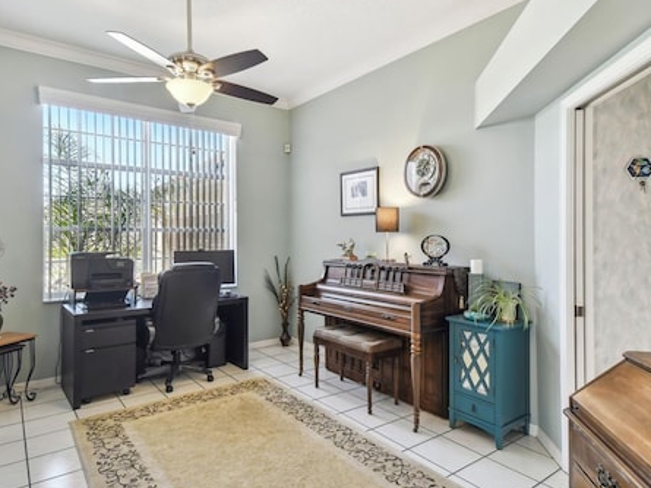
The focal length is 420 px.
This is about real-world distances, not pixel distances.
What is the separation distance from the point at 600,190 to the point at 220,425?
2956 millimetres

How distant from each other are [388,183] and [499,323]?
1751 mm

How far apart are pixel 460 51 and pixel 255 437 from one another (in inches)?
130

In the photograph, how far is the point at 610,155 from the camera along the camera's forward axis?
2621 millimetres

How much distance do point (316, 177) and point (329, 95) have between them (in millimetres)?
942

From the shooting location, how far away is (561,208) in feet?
8.42

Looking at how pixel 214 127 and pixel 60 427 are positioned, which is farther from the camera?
pixel 214 127

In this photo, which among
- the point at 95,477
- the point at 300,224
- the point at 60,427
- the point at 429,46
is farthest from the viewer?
the point at 300,224

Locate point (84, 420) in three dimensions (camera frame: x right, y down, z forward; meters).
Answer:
(-1.81, 1.32, 3.04)

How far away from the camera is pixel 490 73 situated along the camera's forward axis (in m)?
2.84

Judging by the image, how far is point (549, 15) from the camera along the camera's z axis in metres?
2.02

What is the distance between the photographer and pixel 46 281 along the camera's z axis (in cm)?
379

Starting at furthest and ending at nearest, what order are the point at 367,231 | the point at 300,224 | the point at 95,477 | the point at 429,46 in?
the point at 300,224, the point at 367,231, the point at 429,46, the point at 95,477

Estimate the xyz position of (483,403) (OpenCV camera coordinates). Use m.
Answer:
(1.04, 1.06, 2.79)

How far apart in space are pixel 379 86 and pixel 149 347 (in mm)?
3271

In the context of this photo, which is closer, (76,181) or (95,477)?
(95,477)

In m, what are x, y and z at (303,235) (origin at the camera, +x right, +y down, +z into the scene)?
(-0.28, -0.10, 5.18)

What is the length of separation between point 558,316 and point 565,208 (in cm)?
66

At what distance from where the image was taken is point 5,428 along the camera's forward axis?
2.89 m

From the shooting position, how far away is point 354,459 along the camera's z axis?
254cm

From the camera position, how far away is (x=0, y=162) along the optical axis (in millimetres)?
3560

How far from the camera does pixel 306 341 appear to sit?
508 cm
